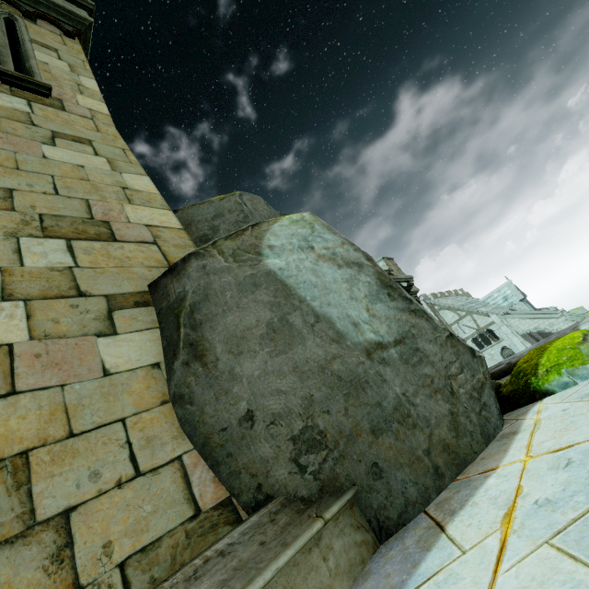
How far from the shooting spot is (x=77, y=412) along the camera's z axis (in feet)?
5.38

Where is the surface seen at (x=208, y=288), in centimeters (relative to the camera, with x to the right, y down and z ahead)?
(-67, -5, 230)

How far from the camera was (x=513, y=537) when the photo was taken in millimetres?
1169

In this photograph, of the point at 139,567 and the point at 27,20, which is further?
the point at 27,20

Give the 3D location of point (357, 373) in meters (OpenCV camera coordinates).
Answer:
(0.45, 0.56, 2.11)

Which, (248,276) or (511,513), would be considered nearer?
(511,513)

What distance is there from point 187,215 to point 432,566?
4335mm

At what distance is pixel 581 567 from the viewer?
893mm

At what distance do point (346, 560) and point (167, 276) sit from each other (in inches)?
88.4

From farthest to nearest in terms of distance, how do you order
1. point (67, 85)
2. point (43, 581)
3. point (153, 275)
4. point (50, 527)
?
point (67, 85) > point (153, 275) > point (50, 527) > point (43, 581)

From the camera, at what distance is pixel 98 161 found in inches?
135

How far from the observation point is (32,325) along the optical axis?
1834 mm

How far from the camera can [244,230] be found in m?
2.80

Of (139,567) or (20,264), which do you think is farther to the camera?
(20,264)

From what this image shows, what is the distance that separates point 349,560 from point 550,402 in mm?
1949

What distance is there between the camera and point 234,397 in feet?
6.45

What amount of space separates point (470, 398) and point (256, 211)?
12.0 ft

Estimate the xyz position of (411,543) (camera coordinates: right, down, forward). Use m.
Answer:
(0.62, 1.31, 1.55)

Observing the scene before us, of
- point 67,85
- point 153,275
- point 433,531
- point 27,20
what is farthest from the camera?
point 27,20

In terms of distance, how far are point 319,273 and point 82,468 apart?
193cm

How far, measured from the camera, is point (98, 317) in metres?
2.09

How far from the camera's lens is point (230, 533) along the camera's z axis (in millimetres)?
1525

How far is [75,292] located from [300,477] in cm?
201
